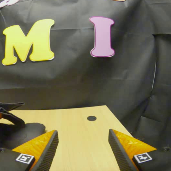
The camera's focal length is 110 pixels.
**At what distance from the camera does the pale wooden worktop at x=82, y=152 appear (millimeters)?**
325 mm

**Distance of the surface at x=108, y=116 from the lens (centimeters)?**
59.3 cm

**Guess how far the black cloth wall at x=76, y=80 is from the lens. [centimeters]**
65.2 cm

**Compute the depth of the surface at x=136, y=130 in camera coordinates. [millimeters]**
862 mm

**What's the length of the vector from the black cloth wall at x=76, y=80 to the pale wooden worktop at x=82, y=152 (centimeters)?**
46.3 cm

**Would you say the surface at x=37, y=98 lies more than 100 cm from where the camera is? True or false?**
False

